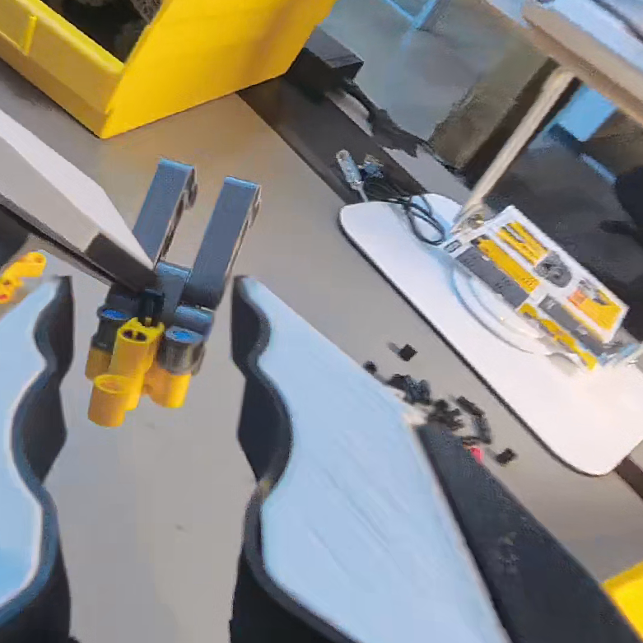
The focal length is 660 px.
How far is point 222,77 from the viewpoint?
0.476 m

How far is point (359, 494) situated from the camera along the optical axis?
8.5cm

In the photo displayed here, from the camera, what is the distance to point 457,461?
0.094m

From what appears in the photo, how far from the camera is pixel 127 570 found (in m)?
0.214

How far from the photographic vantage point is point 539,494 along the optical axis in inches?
14.90

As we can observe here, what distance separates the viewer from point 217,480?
0.263 m

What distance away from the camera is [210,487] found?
258 millimetres
